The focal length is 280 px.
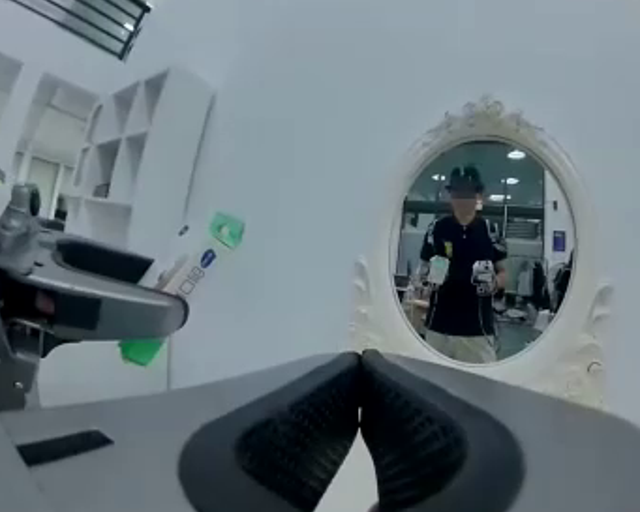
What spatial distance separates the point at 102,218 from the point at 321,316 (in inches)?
61.06

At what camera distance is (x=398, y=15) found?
2.480ft

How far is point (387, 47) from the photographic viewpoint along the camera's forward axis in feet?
2.538

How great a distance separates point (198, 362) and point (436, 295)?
106.6 cm

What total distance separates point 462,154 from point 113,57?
3.867m

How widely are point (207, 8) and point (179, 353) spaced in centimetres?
222.9

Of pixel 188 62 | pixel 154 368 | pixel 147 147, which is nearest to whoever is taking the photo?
pixel 147 147

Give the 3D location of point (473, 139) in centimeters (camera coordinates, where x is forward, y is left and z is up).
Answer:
(62.3, -39.2, 29.3)

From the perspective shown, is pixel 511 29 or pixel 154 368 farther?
pixel 154 368

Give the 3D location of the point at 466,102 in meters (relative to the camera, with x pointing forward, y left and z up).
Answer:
(0.632, -0.389, 0.410)

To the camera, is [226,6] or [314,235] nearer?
[314,235]

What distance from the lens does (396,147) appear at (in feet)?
2.436

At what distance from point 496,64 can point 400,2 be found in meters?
0.466

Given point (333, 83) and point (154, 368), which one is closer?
point (333, 83)

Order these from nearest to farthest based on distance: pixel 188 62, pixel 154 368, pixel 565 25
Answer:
pixel 565 25, pixel 154 368, pixel 188 62

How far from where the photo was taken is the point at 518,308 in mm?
588

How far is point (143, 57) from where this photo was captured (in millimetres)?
2134

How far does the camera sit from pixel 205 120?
129.2cm

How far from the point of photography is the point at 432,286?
701mm

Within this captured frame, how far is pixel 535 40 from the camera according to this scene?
52.7 centimetres

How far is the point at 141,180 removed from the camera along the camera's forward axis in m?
1.136

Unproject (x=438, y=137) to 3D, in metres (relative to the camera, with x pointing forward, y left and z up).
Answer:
(0.654, -0.303, 0.303)

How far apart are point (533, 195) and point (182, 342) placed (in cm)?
148.1
